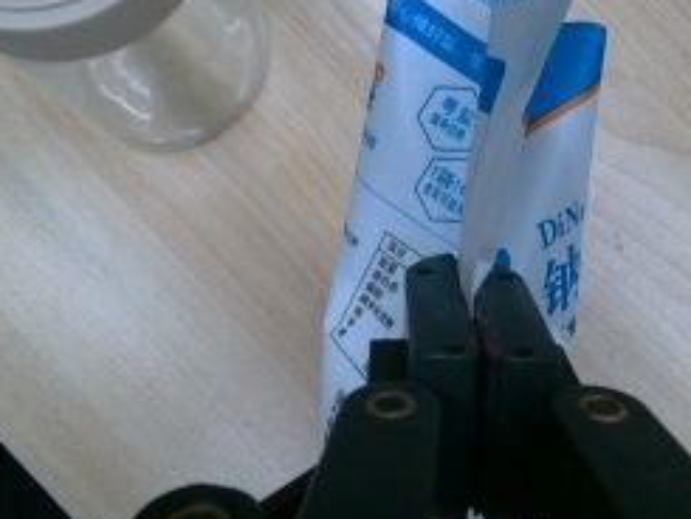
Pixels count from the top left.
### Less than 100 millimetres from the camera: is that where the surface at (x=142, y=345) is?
no

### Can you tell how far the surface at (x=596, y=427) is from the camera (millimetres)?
roughly 65 millimetres

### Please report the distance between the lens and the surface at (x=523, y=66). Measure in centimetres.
roughly 9.9 centimetres

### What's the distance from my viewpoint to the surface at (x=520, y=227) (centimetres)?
roughly 12.9 centimetres

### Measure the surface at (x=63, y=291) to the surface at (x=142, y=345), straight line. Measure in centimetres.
roughly 3.6 centimetres

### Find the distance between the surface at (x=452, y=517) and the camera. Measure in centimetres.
roughly 8.1 centimetres

